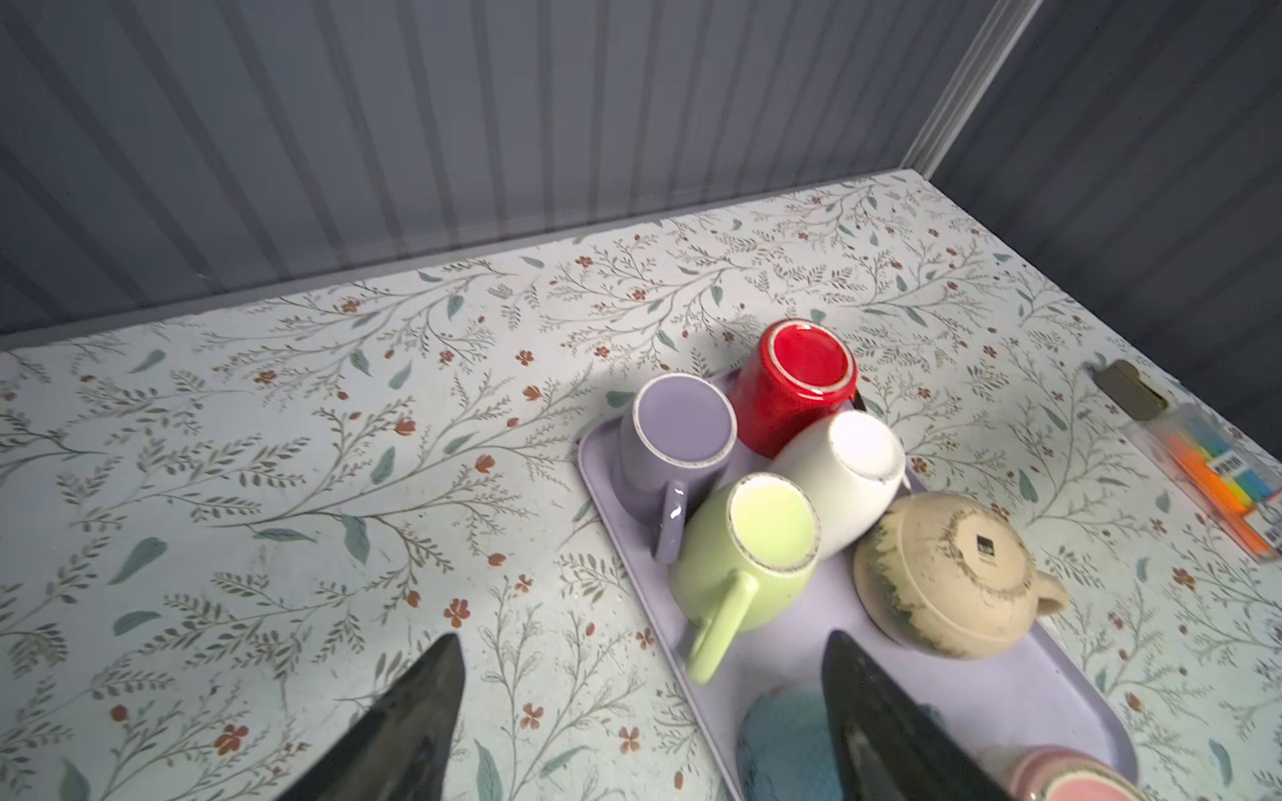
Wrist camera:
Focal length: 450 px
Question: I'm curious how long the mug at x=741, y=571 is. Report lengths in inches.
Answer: around 4.4 inches

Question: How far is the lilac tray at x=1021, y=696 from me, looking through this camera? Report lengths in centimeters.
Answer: Roughly 32.4 centimeters from the viewpoint.

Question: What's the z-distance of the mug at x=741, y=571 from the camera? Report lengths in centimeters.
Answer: It's roughly 24.8 centimeters from the lens.

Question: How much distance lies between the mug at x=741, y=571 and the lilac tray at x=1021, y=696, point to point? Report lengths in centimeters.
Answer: The distance is about 25.8 centimeters.

